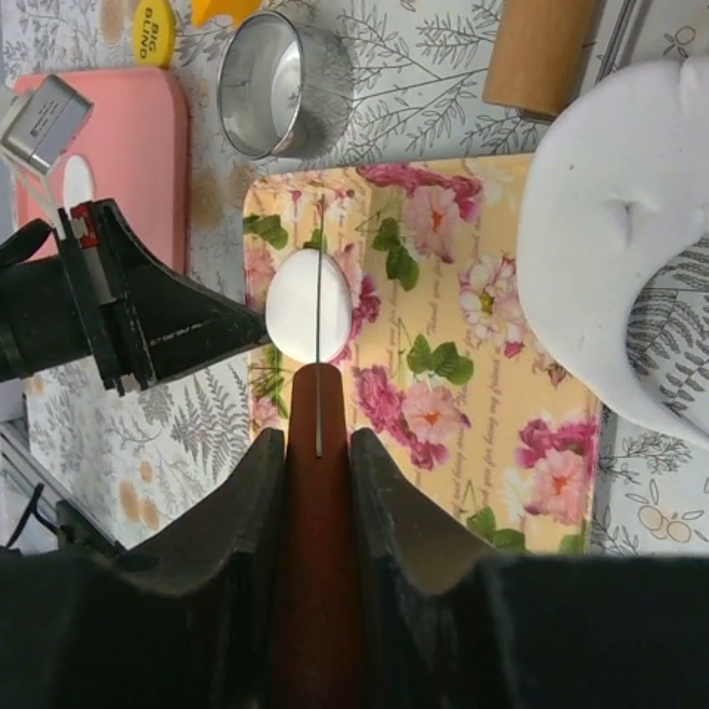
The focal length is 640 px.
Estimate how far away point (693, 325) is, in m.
0.222
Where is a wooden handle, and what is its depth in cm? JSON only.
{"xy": [535, 40], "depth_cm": 21.9}
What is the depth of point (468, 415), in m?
0.290
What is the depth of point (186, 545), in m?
0.080
